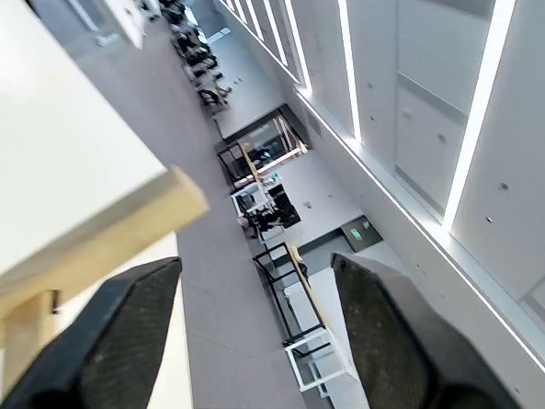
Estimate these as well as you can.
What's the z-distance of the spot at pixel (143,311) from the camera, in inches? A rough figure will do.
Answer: 3
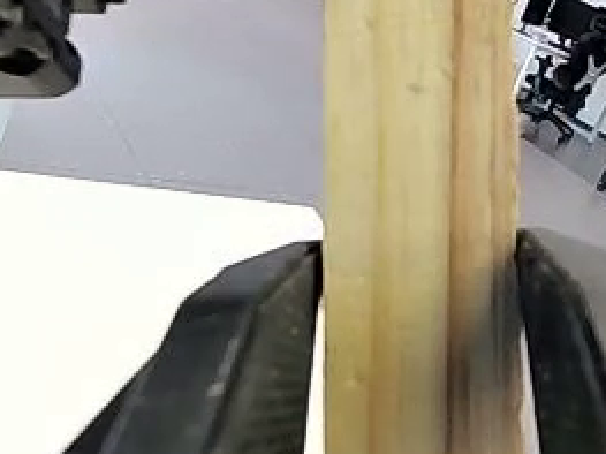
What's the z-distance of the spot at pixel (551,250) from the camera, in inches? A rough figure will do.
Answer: 3
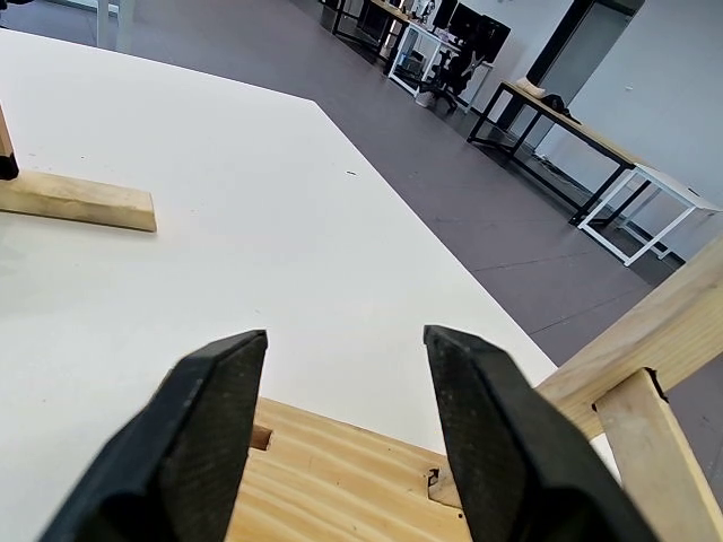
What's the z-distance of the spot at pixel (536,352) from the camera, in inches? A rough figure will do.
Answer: 14
